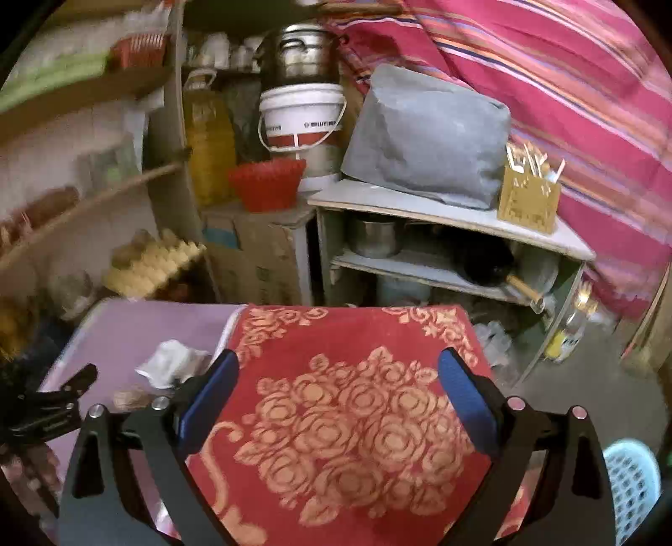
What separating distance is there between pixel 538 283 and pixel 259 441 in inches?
29.70

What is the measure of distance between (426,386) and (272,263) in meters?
0.493

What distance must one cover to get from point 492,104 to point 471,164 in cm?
17.4

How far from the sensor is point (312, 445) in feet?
0.685

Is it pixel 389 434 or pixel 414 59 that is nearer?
pixel 389 434

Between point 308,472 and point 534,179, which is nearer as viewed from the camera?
point 308,472

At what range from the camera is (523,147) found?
61.1 cm

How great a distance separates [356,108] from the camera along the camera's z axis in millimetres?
795

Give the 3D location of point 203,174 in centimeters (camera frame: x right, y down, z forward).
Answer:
(-42.3, -32.4, 70.0)

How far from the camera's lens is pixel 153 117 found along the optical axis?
1.685 feet

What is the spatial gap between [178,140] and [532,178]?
89.9cm

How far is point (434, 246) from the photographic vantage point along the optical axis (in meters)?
0.812

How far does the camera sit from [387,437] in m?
0.212

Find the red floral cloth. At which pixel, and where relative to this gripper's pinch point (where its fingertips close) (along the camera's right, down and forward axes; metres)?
(349, 424), offset (0.011, 0.111, 0.098)

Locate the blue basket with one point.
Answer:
(634, 483)

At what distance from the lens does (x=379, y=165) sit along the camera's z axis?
726 millimetres

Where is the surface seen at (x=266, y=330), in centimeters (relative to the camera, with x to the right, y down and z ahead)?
(-9.3, 7.2, 32.9)

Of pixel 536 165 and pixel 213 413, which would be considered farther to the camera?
pixel 536 165

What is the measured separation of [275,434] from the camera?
0.216 meters
